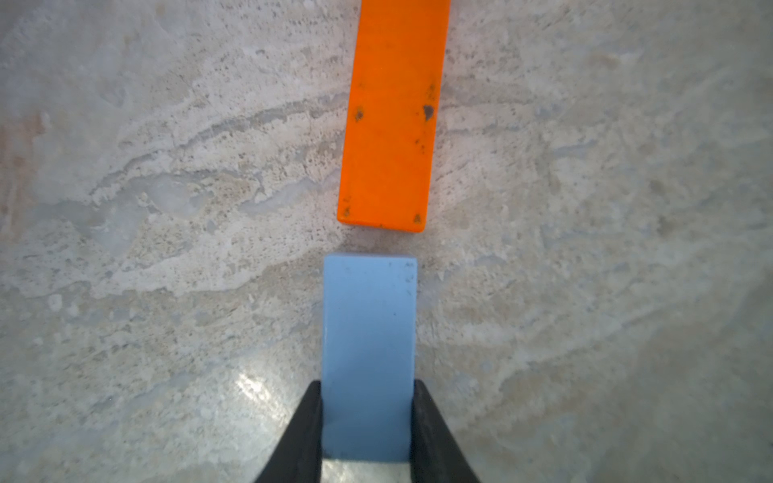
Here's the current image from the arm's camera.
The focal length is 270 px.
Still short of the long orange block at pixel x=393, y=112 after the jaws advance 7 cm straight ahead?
no
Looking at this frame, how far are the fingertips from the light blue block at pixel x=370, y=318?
3.0 cm
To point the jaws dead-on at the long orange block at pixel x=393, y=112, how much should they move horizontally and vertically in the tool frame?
right by 0.7 cm / up by 8.4 cm
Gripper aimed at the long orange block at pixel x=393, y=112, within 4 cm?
no
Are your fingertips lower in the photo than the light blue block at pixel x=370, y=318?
yes
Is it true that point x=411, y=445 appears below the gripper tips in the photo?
yes
